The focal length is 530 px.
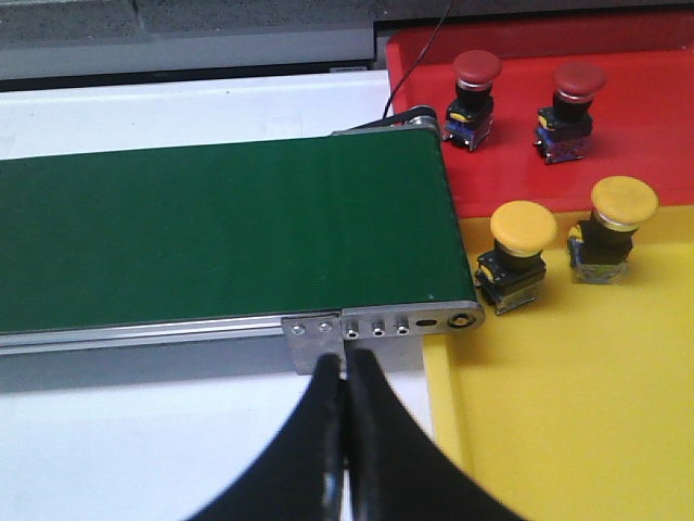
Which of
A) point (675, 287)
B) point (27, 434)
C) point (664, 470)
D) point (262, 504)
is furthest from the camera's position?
point (675, 287)

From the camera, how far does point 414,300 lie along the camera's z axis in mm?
297

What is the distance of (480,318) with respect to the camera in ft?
0.984

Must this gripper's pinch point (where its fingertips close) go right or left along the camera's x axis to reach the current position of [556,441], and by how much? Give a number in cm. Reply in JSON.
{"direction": "right", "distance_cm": 12.1}

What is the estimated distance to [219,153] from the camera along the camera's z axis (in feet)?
1.256

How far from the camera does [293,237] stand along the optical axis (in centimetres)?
33.2

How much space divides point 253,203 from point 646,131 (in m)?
0.351

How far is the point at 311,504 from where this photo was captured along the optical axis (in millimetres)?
63

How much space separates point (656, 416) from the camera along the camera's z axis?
1.040ft

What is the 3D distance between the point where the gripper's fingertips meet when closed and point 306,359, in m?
0.222

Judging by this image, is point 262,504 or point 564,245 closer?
point 262,504

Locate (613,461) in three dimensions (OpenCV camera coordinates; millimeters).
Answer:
(152, 120, 303)

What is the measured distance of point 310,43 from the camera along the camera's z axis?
1.793 ft

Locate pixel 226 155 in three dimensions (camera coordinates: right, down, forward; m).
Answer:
(-0.084, -0.066, 0.382)

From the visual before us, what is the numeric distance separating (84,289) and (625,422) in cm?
32.7

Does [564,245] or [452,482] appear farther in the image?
[564,245]

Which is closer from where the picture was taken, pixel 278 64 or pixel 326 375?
pixel 326 375

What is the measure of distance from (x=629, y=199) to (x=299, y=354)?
0.220 meters

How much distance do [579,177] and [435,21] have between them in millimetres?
210

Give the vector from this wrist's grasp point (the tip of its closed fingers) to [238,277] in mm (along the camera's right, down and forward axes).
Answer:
(-65, -15, 198)

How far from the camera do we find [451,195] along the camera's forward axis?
0.349 m

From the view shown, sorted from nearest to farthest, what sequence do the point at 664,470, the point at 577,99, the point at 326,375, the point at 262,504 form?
the point at 262,504, the point at 326,375, the point at 664,470, the point at 577,99

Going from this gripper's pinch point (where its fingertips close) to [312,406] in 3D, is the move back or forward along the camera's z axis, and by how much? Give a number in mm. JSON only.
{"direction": "back", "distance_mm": 28}

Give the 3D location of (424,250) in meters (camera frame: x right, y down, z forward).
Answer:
(0.049, 0.001, 0.319)

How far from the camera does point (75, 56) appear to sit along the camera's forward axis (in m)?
0.548

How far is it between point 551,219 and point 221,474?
0.804ft

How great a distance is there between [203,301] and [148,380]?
0.091 m
